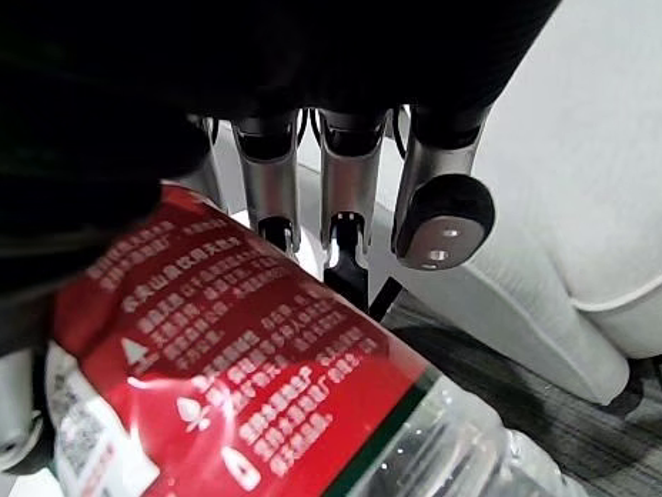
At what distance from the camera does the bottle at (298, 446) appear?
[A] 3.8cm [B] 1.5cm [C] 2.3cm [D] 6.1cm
[D] 6.1cm
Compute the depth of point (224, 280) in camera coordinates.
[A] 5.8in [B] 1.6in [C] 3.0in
[C] 3.0in
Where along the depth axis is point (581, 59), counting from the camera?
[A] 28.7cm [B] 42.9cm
[B] 42.9cm
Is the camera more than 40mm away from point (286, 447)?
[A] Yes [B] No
[A] Yes
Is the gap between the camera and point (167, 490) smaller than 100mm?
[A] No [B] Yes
[B] Yes
